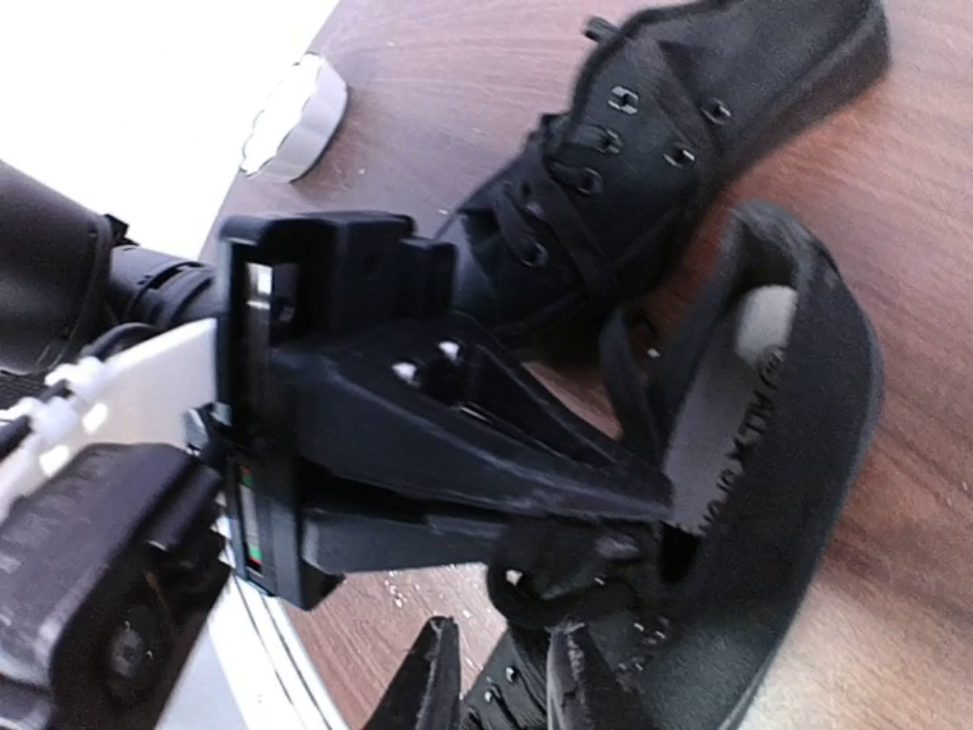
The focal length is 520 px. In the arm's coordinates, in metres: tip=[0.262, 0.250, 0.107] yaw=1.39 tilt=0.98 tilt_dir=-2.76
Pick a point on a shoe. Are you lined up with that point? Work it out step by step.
Shoe: pixel (690, 90)
Spot straight below the gripper: (542, 628)
Error right in the image ≈ 0.052 m
Error up in the image ≈ 0.149 m
Image right, in the arm's axes = (cos(yaw), sin(yaw)) = (cos(1.39), sin(1.39)) = (0.180, 0.984)
Image up, in the arm's axes = (-sin(yaw), cos(yaw)) = (-0.984, 0.180)
Move = error right × image right + error up × image up = 0.052 × (0.180, 0.984) + 0.149 × (-0.984, 0.180) = (-0.137, 0.078) m
Target = tip + move = (0.262, 0.250) + (-0.137, 0.078) = (0.125, 0.328) m
Distance to move = √((-0.137)² + 0.078²) = 0.158 m
Lined up (within 0.02 m)? 0.158 ≥ 0.02, so no
